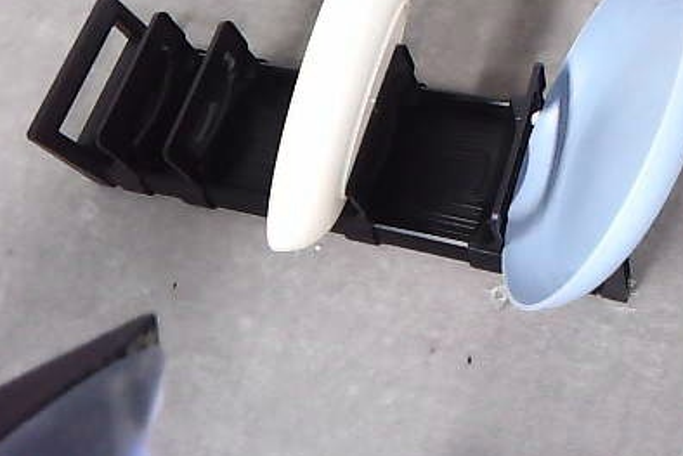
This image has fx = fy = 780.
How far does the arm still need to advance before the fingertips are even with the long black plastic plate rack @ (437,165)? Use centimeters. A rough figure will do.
38

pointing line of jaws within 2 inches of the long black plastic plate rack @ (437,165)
no

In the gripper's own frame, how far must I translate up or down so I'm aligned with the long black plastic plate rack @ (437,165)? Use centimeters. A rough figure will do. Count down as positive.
11

